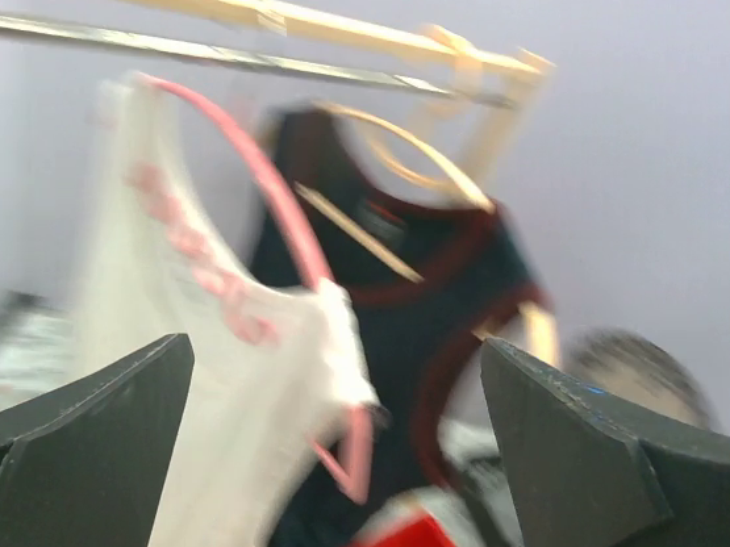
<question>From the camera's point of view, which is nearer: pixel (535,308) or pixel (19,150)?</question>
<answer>Pretty sure it's pixel (535,308).</answer>
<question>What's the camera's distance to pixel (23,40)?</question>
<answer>Looks like 228 mm.</answer>
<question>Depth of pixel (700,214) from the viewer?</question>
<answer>Pixel (700,214) sits about 723 mm away.</answer>
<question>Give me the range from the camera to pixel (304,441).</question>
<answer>It's roughly 314 mm from the lens.</answer>
